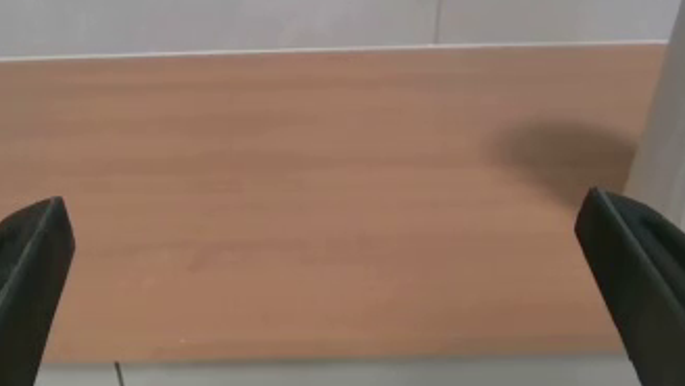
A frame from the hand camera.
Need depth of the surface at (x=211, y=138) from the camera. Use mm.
713 millimetres.
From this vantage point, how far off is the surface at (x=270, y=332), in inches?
17.8 inches.
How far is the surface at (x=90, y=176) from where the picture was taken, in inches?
24.8 inches.
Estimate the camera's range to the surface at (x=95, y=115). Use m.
0.755 metres.
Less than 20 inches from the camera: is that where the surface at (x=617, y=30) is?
No.
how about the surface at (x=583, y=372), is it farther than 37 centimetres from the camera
Yes.
